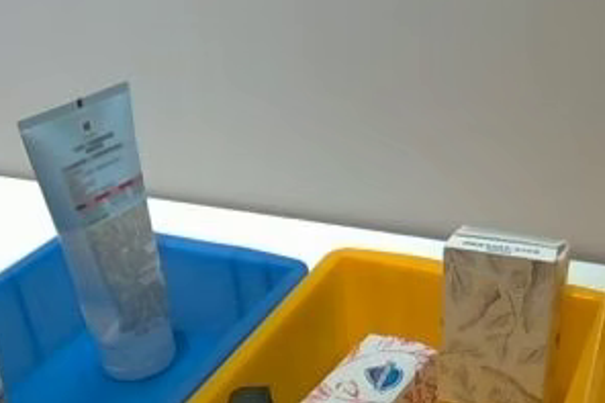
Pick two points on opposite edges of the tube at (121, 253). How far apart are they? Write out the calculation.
Actual size ~ 16.8 cm
Opposite edges: (71, 102), (160, 368)
Size in the image = sqrt((160 - 71)**2 + (368 - 102)**2) = 280 px
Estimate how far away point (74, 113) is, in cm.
43.1
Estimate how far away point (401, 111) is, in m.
0.630
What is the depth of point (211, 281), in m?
0.519
